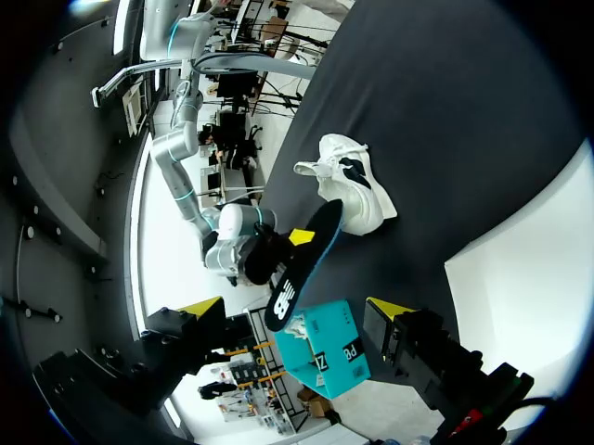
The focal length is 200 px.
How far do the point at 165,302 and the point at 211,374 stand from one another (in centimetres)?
141.1

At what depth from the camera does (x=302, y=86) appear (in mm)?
1885

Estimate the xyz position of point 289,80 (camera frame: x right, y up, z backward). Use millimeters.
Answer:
(-83, 2005, -2119)

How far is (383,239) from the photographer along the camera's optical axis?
1.352ft

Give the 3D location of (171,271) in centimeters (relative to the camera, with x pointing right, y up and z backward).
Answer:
(-215.6, -76.4, -286.3)

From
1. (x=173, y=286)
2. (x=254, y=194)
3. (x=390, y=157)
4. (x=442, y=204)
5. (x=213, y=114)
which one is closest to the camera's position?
(x=442, y=204)

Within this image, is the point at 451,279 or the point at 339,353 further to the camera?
the point at 339,353

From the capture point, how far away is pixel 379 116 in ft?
1.186

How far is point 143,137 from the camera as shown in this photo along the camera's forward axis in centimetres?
319.0

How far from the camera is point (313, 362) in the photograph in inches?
30.11

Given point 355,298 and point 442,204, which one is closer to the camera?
point 442,204

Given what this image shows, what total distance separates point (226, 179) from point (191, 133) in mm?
3571

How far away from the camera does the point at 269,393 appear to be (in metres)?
2.175

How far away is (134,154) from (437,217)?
4.826 metres

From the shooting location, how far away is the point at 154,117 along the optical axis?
3711 mm

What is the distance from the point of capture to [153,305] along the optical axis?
8.135 ft

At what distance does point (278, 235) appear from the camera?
38.5cm

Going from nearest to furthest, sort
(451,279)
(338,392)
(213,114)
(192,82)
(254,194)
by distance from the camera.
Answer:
(451,279)
(338,392)
(192,82)
(254,194)
(213,114)

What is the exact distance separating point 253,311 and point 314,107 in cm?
313.7

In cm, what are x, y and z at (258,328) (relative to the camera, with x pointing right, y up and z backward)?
(-62.6, -173.0, -299.0)

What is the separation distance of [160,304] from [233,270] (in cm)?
320.3

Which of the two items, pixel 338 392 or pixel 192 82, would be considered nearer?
pixel 338 392

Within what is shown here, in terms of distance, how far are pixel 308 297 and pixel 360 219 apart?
0.521m
